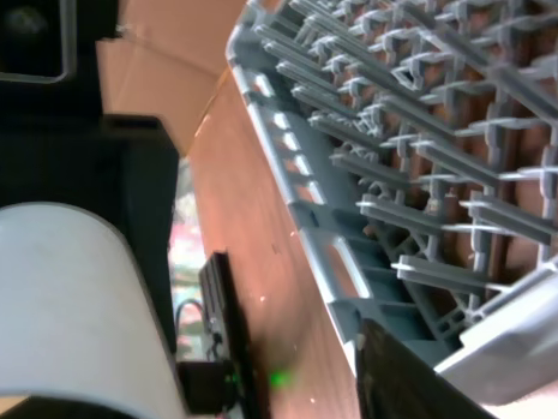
Could you tell me how far apart point (514, 288) and point (391, 51) really are? Use mm. No need to be exact.

244mm or so.

dist point (453, 59) to point (127, 259)? Use mm. No need to be exact.

My estimate is 327mm.

Point (127, 259): less than 200mm from camera? (Y/N)

Y

does the camera sit more than 80mm from point (531, 348)
(Y/N)

Y

Point (514, 288) is how far from the camera? Use mm. No need to be exact.

Maybe 251mm.

